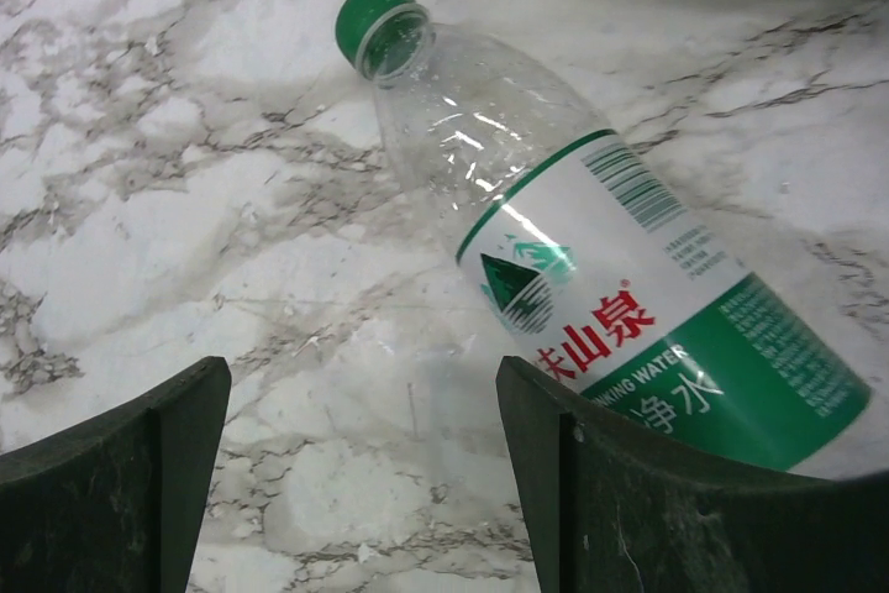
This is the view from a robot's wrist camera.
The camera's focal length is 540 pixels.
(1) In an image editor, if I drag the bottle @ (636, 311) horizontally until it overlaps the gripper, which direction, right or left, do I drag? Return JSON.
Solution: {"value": "left"}
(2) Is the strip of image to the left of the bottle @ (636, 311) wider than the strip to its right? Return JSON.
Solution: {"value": "yes"}
